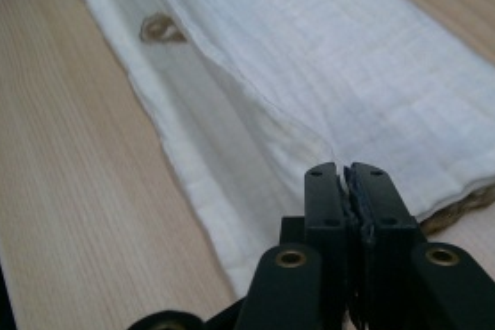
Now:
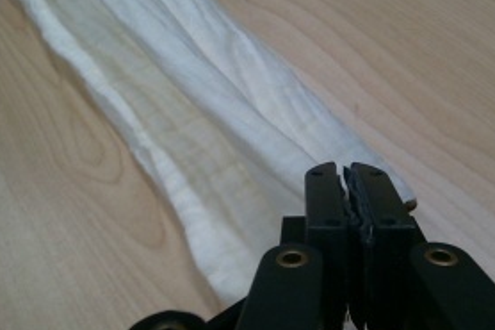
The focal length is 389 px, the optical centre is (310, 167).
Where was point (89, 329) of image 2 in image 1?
[253, 254]
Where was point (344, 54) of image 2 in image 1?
[468, 22]
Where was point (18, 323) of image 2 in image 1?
[190, 246]
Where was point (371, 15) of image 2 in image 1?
out of view
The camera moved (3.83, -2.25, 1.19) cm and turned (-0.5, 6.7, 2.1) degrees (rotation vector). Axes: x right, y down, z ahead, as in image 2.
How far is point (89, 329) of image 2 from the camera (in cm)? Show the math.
Match in image 1: (253, 254)
Lens distortion: small
Corrected for the turn = (253, 254) rotated by (0.5, -6.7, -2.1) degrees = (209, 255)
Parallax in x = 209 - 89 = 120 px
Pixels from centre = 209 - 310 = -101 px
Depth = (focal length × move right - pixels from centre × move ahead) / parallax = (389 × 3.83 - (-101) × 1.19) / 120 = (1489.87 - (-120.19)) / 120 = 1610.06 / 120 = 13.4 cm
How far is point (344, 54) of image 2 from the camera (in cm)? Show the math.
Match in image 1: (468, 22)
Lens distortion: small
Corrected for the turn = (468, 22) rotated by (0.5, -6.7, -2.1) degrees = (412, 19)
Parallax in x = 412 - 344 = 68 px
Pixels from centre = 412 - 310 = 102 px
Depth = (focal length × move right - pixels from centre × move ahead) / parallax = (389 × 3.83 - 102 × 1.19) / 68 = (1489.87 - 121.38) / 68 = 1368.49 / 68 = 20.1 cm
